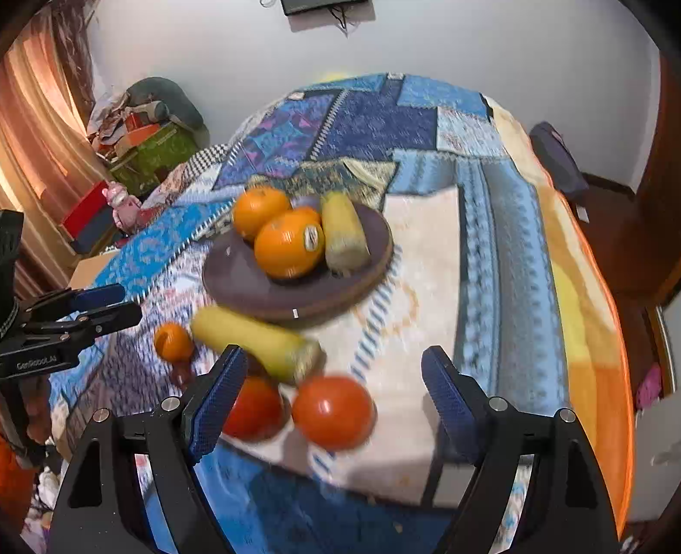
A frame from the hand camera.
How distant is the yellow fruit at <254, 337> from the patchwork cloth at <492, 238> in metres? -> The real-world distance between the patchwork cloth at <492, 238> and the yellow fruit at <254, 337> is approximately 0.211 m.
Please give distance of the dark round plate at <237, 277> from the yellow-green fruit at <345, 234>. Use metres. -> Measured point to point, the dark round plate at <237, 277> and the yellow-green fruit at <345, 234> are 0.116 m apart.
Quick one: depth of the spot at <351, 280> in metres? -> In camera coordinates, the spot at <351, 280> has a depth of 0.218 m.
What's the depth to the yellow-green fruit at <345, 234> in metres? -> The camera is separated from the yellow-green fruit at <345, 234> by 0.225 m.
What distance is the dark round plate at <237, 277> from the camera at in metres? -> The picture puts the dark round plate at <237, 277> at a depth of 0.253 m.
